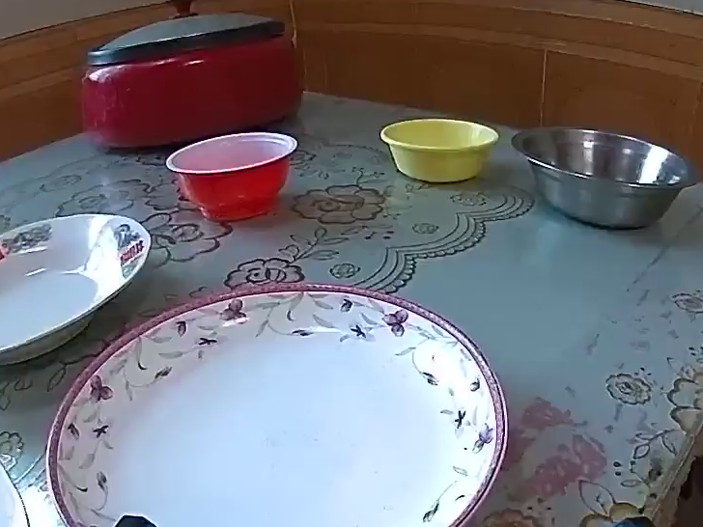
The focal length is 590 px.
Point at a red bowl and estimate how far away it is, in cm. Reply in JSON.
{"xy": [233, 176], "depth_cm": 45.8}
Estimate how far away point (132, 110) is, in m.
0.670
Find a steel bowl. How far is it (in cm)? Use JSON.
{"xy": [587, 184], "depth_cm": 44.8}
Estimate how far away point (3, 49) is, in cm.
110.9
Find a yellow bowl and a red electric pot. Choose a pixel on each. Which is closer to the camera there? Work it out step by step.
Yellow bowl: at (436, 150), depth ≈ 52.6 cm
Red electric pot: at (190, 76), depth ≈ 66.3 cm
Comparison: 52.6 < 66.3
Closer: yellow bowl
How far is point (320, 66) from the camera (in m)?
1.787
